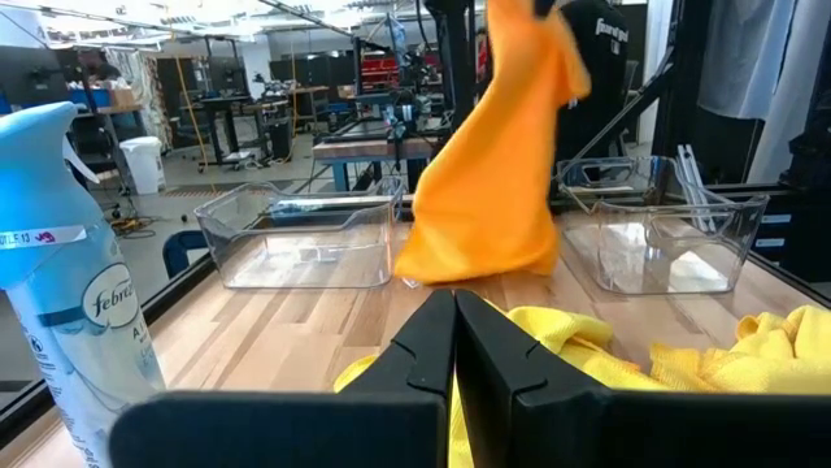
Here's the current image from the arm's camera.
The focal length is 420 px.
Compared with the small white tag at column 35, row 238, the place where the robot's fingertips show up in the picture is lower.
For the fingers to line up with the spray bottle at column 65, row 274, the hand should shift 212 millimetres left.
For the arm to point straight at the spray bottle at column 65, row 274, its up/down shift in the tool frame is 45 millimetres down.
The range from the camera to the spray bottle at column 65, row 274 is 237 millimetres.
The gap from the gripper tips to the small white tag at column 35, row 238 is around 249 millimetres.
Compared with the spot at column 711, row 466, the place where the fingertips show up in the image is higher.
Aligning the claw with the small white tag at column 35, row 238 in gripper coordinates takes 219 millimetres left and 22 millimetres down.
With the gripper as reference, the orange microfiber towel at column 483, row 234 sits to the right.
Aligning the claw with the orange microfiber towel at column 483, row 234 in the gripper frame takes 69 millimetres right and 118 millimetres down.
